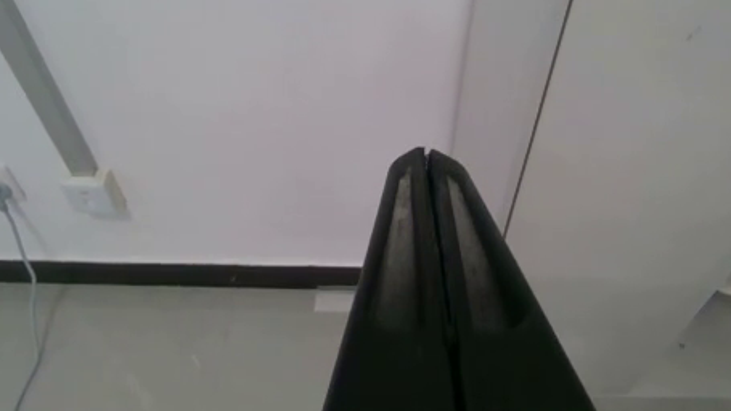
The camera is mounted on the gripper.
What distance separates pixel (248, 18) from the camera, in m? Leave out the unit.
0.579
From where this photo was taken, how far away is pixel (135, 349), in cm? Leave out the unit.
86.8
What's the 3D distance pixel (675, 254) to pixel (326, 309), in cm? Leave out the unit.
58.5
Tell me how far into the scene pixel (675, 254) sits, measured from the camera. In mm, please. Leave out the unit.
457
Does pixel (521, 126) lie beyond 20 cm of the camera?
yes
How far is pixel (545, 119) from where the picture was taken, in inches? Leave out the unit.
13.4
